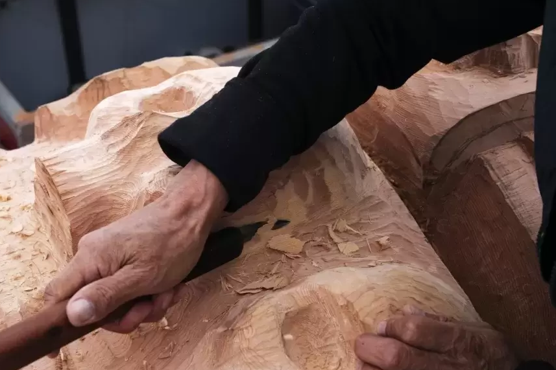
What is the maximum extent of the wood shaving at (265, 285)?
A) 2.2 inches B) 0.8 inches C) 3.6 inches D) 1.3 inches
A)

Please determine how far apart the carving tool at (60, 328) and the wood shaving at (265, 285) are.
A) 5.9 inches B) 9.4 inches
B)

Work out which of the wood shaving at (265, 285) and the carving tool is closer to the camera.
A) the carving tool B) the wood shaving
A)

